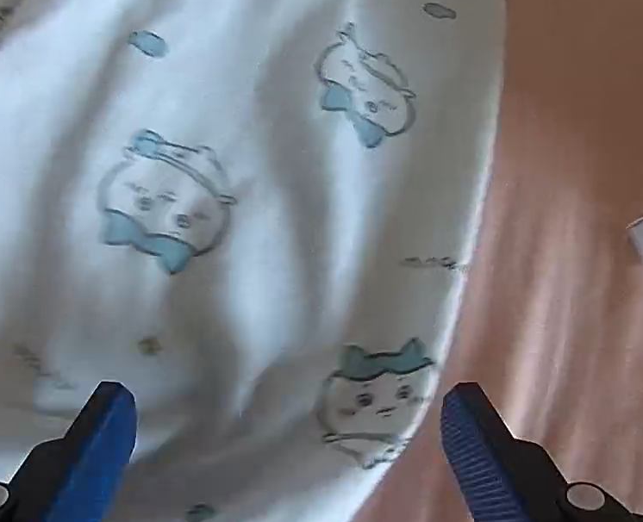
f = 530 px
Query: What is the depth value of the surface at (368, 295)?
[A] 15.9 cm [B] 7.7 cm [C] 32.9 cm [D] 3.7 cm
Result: [A] 15.9 cm
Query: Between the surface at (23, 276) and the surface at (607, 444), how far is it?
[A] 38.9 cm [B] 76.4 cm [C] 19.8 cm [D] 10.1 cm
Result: [C] 19.8 cm
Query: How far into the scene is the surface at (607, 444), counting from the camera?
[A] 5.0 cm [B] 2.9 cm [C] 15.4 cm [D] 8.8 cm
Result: [C] 15.4 cm
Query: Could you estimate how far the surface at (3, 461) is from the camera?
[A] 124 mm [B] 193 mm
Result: [A] 124 mm
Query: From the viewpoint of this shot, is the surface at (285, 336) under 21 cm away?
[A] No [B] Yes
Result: [B] Yes
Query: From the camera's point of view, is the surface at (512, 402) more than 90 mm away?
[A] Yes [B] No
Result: [A] Yes
